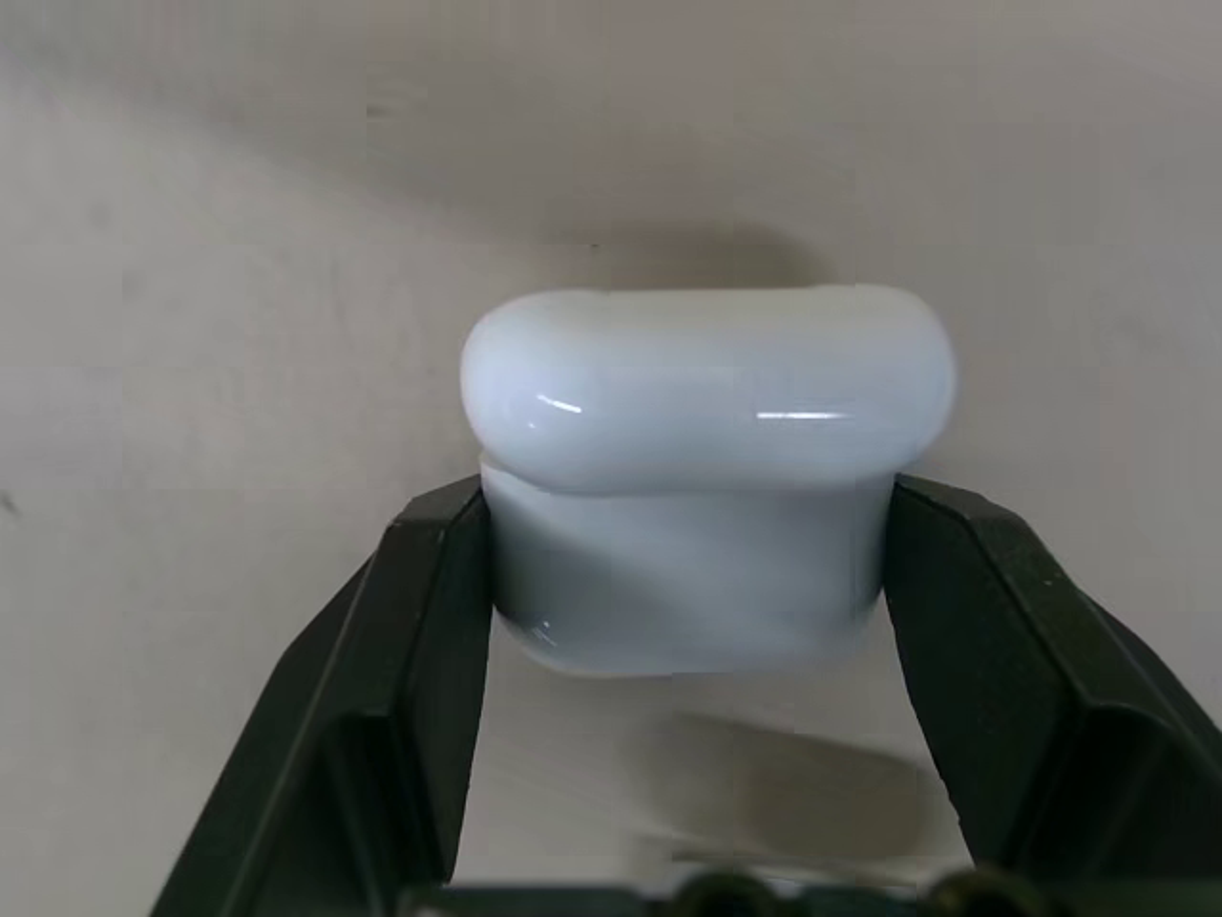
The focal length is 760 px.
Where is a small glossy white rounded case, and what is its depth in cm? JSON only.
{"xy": [697, 447], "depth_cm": 7.5}
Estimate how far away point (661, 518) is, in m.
0.084
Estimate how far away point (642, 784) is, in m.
0.098
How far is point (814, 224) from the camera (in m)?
0.088
